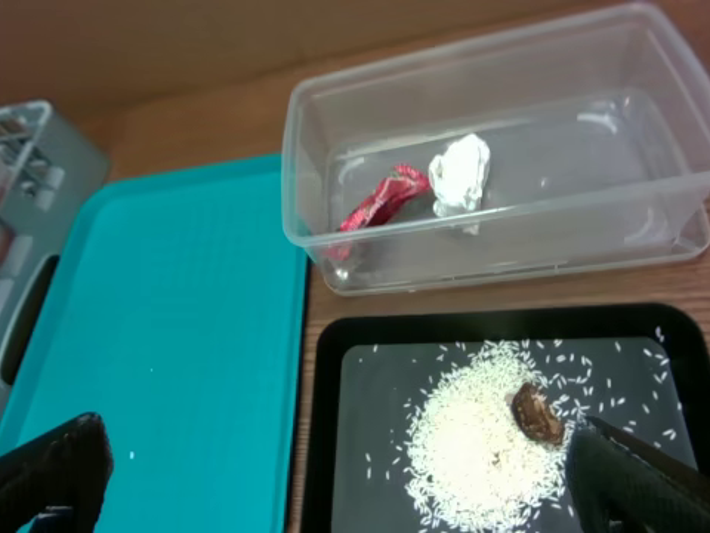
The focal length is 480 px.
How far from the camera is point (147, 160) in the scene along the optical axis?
0.620 metres

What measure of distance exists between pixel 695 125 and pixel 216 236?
437 millimetres

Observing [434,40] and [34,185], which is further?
[434,40]

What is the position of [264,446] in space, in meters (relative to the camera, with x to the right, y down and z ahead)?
(-0.076, 0.149, 0.395)

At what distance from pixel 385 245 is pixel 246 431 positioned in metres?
0.198

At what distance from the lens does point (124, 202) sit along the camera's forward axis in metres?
0.584

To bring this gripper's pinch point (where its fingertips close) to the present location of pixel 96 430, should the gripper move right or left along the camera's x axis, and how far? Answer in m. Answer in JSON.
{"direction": "left", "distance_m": 0.046}

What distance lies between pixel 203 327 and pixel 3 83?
1.686 feet

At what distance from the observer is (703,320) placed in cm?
36.8

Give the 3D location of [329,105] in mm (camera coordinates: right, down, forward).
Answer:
(-26, -157, 467)

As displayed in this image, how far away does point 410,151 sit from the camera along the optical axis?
1.674 ft

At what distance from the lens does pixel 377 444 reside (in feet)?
1.230

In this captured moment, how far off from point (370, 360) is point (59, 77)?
599 mm

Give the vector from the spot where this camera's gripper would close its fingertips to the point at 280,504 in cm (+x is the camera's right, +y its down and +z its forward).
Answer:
(-5.3, 14.7, 26.9)

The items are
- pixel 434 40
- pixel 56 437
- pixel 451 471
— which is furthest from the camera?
pixel 434 40

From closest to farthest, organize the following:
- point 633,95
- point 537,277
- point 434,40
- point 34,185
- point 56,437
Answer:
1. point 56,437
2. point 537,277
3. point 633,95
4. point 34,185
5. point 434,40

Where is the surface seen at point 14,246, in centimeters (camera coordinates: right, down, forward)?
(-36.7, -2.1, 49.8)

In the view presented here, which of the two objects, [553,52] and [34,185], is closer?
[553,52]

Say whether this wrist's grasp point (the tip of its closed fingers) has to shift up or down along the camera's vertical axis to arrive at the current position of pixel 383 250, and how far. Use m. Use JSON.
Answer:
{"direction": "up", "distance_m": 0.047}

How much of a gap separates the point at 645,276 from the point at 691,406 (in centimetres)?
10.5

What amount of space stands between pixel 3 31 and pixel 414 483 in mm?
712

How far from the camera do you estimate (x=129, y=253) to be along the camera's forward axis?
21.23 inches

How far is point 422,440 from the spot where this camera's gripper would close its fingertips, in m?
0.296

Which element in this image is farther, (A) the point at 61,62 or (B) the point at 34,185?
(A) the point at 61,62

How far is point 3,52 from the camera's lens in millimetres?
614

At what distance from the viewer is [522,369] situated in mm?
377

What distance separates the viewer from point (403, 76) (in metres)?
0.444
